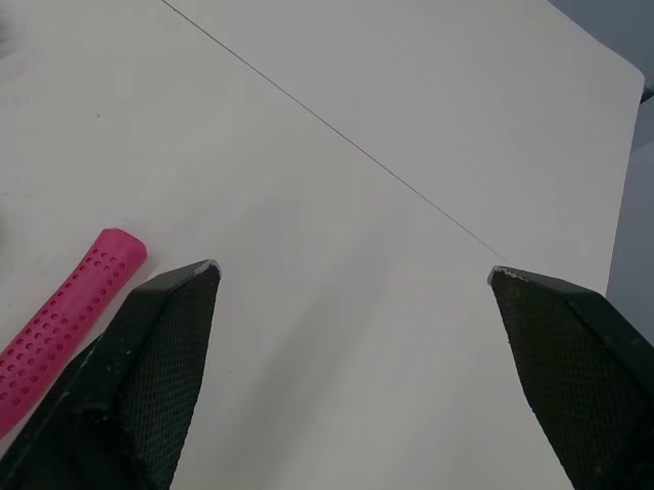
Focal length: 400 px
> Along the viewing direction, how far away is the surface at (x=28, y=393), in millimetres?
About 156 mm
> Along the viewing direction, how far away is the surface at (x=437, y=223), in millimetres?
About 287 mm
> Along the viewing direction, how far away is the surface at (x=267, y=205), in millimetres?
About 240 mm
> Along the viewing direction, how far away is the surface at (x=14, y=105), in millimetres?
About 210 mm
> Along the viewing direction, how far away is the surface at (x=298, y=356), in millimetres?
About 208 mm
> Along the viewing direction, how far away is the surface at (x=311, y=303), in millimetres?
About 223 mm
